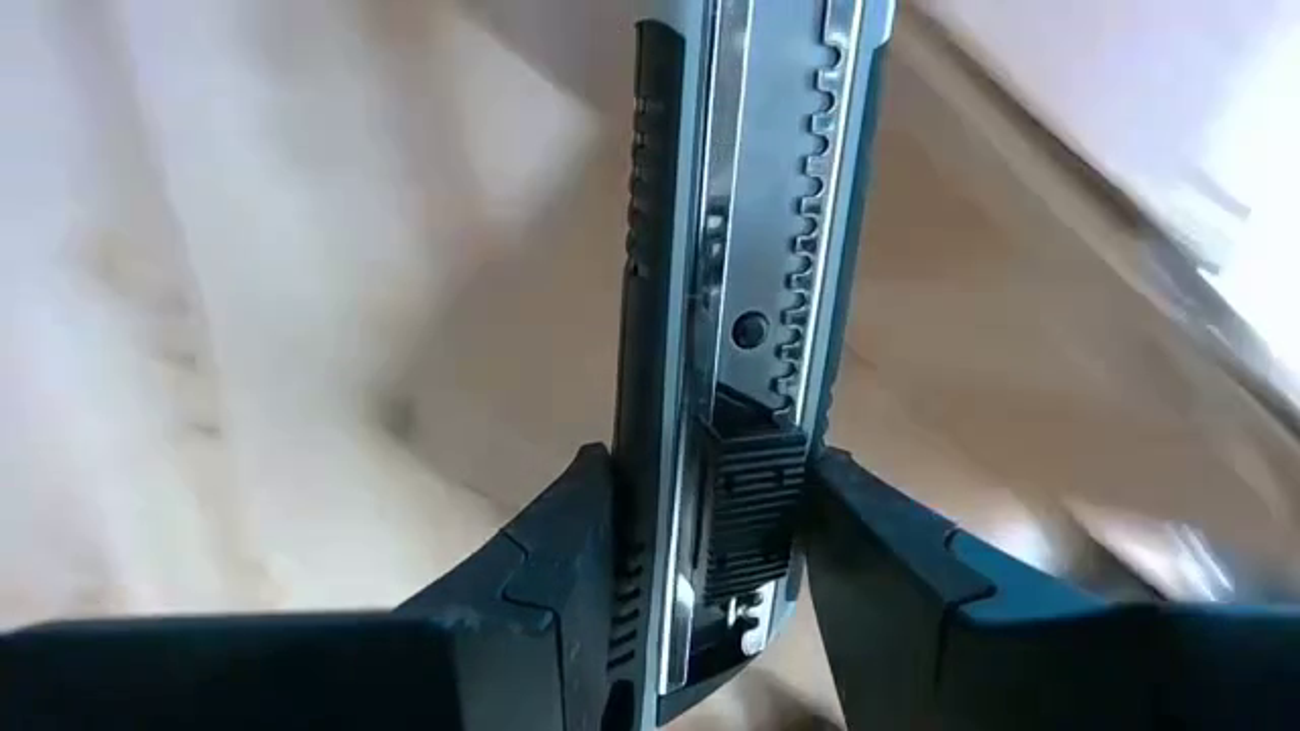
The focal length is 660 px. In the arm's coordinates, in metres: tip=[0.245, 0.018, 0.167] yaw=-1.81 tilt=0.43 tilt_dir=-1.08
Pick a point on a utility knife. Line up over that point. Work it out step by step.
Utility knife: at (742, 305)
Spot straight below the gripper: (718, 475)
Error right in the picture ≈ -0.006 m (measured parallel to the ground, though from here the point appears right of the landing spot)
Error up in the picture ≈ 0.027 m
Picture right, in the arm's axes = (cos(yaw), sin(yaw)) = (cos(-1.81), sin(-1.81)) = (-0.237, -0.972)
Picture up, in the arm's axes = (-sin(yaw), cos(yaw)) = (0.972, -0.237)
Move = error right × picture right + error up × picture up = -0.006 × (-0.237, -0.972) + 0.027 × (0.972, -0.237) = (0.028, -0.001) m
New position = tip + move = (0.245, 0.018) + (0.028, -0.001) = (0.273, 0.017) m
Distance to move = √(0.028² + (-0.001)²) = 0.028 m
Lined up already (within 0.02 m)? 0.028 ≥ 0.02, so no
